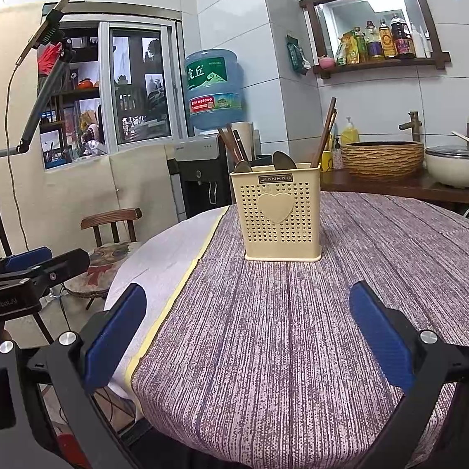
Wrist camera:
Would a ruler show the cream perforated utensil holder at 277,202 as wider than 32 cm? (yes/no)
No.
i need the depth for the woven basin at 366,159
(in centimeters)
87.4 cm.
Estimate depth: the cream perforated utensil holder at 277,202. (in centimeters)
39.1 cm.
